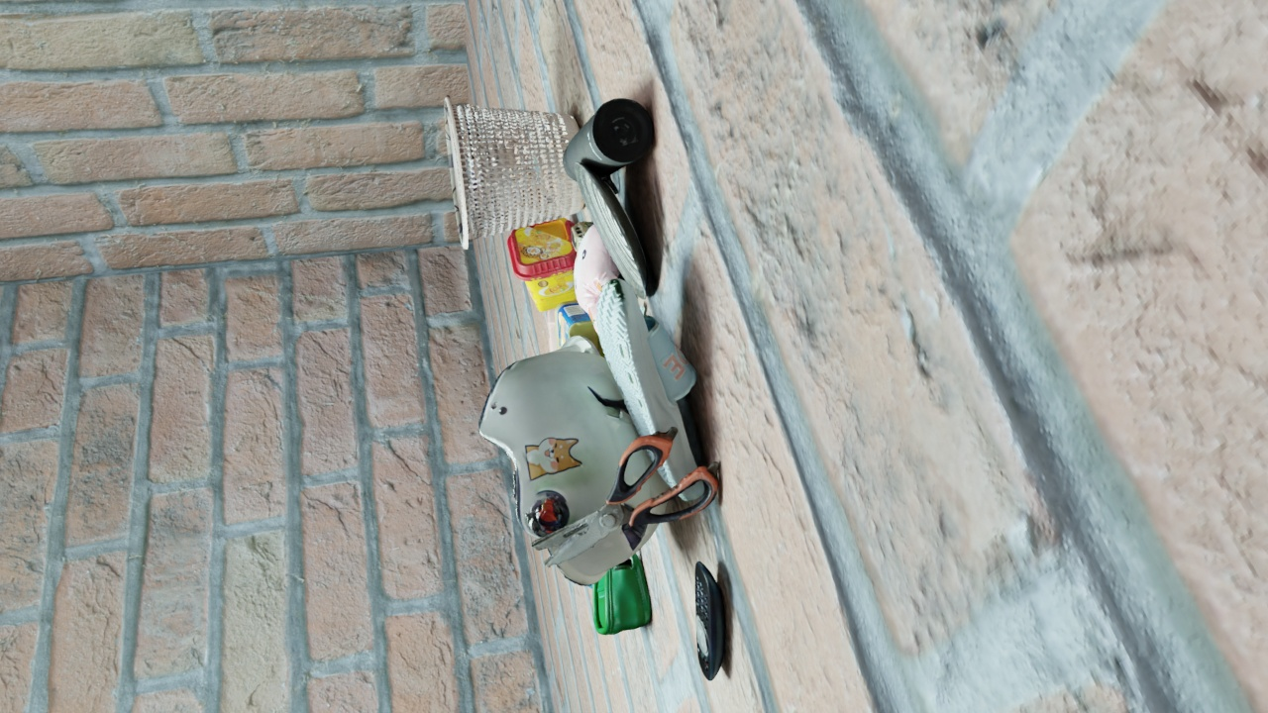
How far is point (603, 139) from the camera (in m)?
1.048
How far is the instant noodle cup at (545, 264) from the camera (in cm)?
148.8
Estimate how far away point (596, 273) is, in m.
1.175
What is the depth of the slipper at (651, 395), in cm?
93.8
